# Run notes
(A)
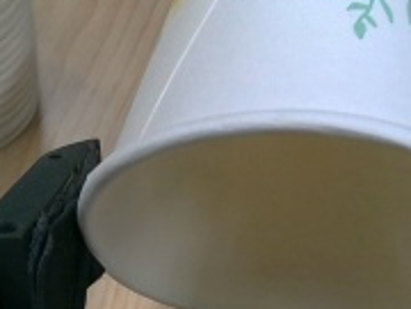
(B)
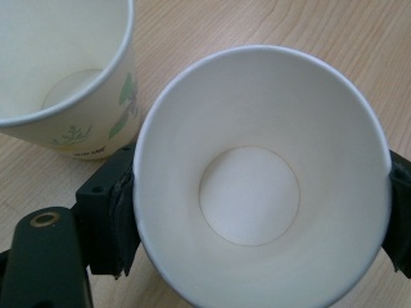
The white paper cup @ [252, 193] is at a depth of 13.5 centimeters.
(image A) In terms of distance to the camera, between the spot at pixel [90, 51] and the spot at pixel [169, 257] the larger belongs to the spot at pixel [90, 51].
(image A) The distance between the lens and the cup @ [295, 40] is 6.7 centimeters.
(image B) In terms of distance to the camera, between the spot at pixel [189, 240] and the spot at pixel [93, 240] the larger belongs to the spot at pixel [189, 240].
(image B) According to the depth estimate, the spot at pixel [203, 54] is 17.7 centimeters from the camera.
